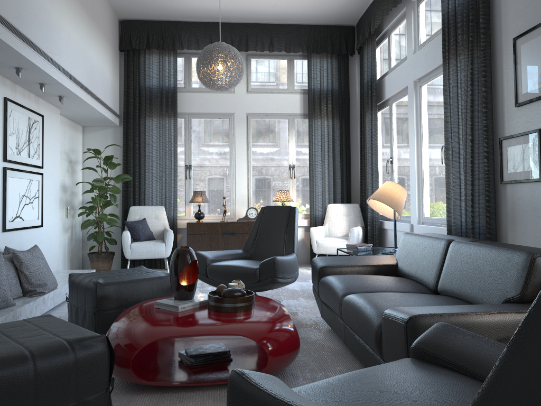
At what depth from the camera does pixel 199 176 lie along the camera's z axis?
20.9ft

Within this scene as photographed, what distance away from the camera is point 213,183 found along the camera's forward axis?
21.0ft

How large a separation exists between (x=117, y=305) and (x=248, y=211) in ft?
10.4

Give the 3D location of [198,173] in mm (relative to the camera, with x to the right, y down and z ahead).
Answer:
(-983, -151, 6384)

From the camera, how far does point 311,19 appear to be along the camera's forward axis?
6301 mm

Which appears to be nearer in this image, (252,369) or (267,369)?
(267,369)

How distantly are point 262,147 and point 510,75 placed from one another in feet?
12.2

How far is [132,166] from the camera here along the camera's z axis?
6.16m

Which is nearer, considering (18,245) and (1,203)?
(1,203)

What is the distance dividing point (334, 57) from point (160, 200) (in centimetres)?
307

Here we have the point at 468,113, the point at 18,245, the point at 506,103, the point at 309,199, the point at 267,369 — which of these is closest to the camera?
the point at 267,369

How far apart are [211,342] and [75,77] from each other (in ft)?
9.56

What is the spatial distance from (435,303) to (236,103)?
15.4 feet

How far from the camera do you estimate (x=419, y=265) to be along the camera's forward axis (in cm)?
294

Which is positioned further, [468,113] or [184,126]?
[184,126]

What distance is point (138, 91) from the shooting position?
622 centimetres

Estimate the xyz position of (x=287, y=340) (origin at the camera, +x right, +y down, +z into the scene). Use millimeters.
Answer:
(77, 724, 2166)

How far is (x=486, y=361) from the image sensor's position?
1287 mm

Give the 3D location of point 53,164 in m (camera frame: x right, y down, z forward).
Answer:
(-2.26, -0.21, 4.87)

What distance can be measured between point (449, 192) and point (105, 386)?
308 cm

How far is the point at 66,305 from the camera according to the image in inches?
156

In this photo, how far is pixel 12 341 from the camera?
1.63 meters

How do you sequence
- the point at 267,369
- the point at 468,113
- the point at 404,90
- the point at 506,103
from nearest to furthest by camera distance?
1. the point at 267,369
2. the point at 506,103
3. the point at 468,113
4. the point at 404,90
